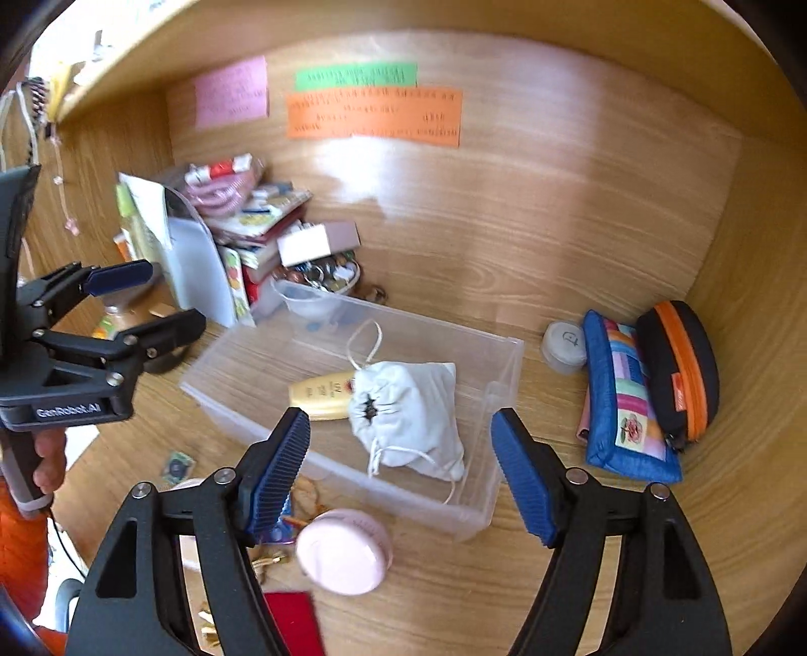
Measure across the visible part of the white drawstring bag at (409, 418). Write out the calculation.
Actual size ≈ 8.8 cm
Edge pixels: (349, 418), (455, 418)
Apparent size = 455 - 349 = 106 px
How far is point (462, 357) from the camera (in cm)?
29.0
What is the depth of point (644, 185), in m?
0.218
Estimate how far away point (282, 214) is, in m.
0.312
